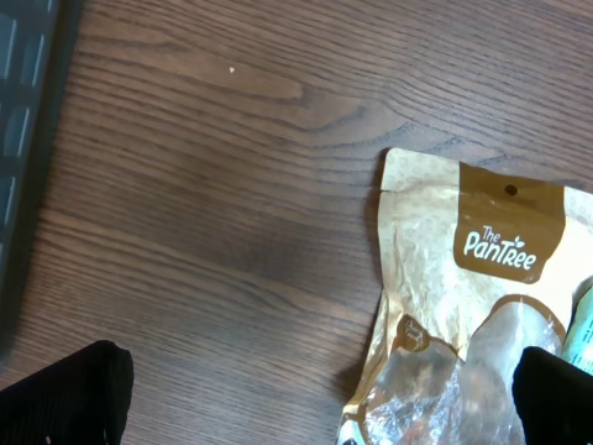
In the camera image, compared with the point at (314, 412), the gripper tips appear higher.
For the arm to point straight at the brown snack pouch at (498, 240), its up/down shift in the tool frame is 3.7 centimetres down.
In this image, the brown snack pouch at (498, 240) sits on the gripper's right.
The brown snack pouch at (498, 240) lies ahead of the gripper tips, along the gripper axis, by 13.0 centimetres.
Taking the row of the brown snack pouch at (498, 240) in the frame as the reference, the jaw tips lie below it.
